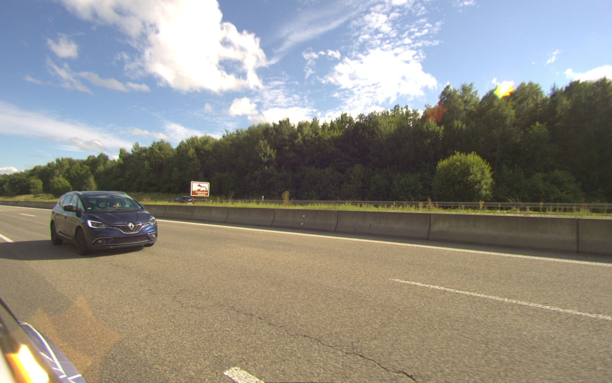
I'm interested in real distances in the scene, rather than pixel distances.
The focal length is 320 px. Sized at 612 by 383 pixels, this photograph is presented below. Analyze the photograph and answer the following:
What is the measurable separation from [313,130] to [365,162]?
2089 centimetres

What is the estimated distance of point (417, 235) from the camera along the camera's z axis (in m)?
10.0

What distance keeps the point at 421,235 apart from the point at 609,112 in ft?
160

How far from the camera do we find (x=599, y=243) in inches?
288

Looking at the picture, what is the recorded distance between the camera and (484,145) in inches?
1756

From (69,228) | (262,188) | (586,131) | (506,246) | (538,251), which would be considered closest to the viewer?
(538,251)

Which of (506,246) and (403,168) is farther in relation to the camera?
(403,168)

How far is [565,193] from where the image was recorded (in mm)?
33242

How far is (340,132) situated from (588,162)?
134 ft

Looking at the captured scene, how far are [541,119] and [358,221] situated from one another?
160 ft

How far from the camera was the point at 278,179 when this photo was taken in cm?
5944

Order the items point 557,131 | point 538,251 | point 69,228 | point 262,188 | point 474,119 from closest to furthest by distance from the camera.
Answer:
point 538,251 → point 69,228 → point 557,131 → point 474,119 → point 262,188

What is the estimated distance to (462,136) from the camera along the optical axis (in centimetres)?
4581

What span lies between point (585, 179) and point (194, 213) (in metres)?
46.2

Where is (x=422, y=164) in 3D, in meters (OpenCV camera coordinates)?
(18.30, -3.84, 47.98)

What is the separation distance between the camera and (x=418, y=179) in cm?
4494

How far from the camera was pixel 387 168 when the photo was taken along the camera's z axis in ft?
178

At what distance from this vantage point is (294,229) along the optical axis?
1341 centimetres

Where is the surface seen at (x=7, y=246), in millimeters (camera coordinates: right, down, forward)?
(-9190, 1707, 9940)

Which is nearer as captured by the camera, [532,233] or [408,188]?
[532,233]

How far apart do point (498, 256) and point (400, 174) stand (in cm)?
4246

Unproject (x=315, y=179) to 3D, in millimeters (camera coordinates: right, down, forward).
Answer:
(2427, -1825, 53789)
